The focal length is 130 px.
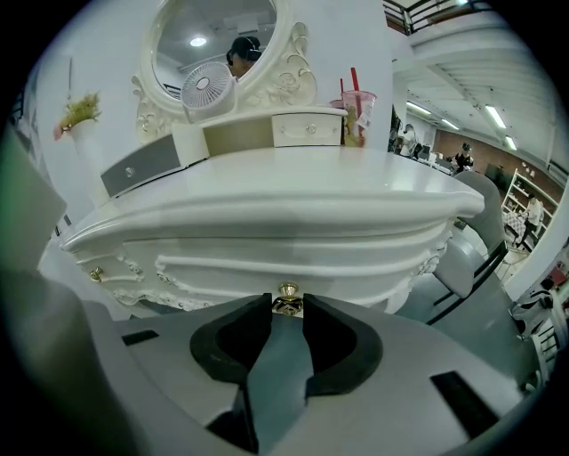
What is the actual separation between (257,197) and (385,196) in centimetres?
8.5

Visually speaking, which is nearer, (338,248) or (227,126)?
(338,248)

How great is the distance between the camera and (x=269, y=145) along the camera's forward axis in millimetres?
350

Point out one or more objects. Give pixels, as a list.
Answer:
- small fan (206, 90)
- straw (354, 78)
- grey chair (467, 250)
- oval mirror (218, 36)

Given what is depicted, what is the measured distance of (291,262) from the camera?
3.93 inches

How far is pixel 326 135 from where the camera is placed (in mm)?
291

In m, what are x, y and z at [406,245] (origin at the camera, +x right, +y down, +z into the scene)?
(0.101, 0.014, 0.090)

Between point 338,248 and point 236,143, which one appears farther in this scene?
point 236,143

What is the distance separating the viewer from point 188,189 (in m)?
0.103

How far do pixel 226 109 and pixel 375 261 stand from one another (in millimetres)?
440

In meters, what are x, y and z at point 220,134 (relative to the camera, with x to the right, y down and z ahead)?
(-0.178, -0.253, 0.298)

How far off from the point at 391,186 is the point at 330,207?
55mm

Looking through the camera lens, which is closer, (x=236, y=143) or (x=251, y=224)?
(x=251, y=224)

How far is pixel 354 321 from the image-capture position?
61mm

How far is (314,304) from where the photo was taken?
0.280 feet

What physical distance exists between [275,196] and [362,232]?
0.214ft

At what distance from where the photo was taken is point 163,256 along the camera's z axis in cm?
10.4

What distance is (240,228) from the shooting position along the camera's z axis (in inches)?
3.47
